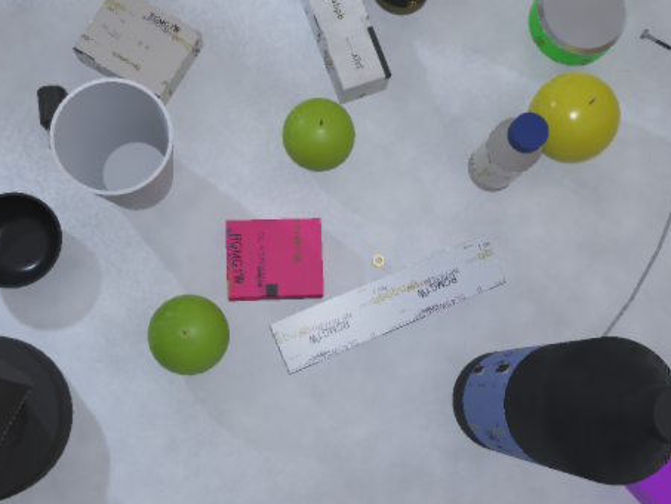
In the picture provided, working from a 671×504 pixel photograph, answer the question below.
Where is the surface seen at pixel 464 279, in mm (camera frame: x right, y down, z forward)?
(111, 24, 671)

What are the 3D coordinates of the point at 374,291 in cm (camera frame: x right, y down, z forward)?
(3.3, 3.4, 66.2)

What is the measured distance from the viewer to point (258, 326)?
0.685 m

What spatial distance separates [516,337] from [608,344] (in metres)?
0.244

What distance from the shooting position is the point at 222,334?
634 millimetres

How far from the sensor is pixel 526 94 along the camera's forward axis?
2.434 ft

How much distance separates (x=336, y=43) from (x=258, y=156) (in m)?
0.122

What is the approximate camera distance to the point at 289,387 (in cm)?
67.8

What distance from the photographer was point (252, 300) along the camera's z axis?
0.682 m

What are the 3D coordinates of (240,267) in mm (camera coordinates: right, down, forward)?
(-81, 13, 663)

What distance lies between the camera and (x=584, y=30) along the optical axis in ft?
2.359

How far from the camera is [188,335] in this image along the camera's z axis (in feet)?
2.024

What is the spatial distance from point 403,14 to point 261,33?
0.136 meters

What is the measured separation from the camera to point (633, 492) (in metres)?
0.680

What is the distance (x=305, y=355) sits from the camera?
0.649 meters
